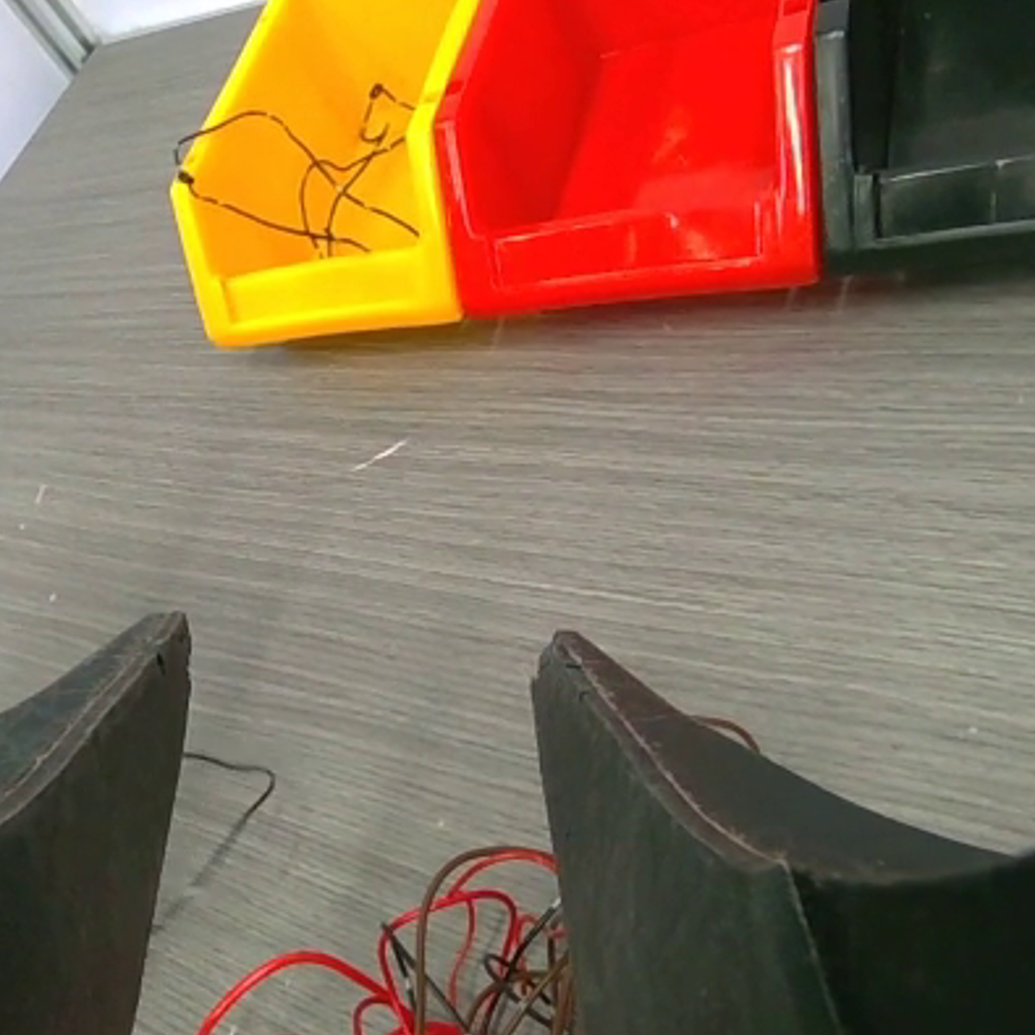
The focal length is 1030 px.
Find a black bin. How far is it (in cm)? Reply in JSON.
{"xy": [1010, 45], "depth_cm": 34.2}
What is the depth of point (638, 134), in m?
0.411
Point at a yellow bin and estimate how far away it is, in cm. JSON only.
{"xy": [305, 195], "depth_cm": 46.0}
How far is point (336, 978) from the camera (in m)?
0.287
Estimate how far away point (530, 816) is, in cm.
28.6
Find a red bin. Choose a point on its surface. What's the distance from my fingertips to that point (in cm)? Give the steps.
Where the fingertips would meet: at (356, 652), depth ≈ 14.9 cm
Red bin: at (624, 121), depth ≈ 41.7 cm
Ahead = object depth - fingertip depth = 41.7 - 14.9 = 26.8 cm
Right of the fingertips ≈ 10.5 cm
Down from the fingertips ≈ -18.4 cm
Distance = √(ahead² + right² + down²) = √(26.8² + 10.5² + (-18.4)²) = 34.2 cm
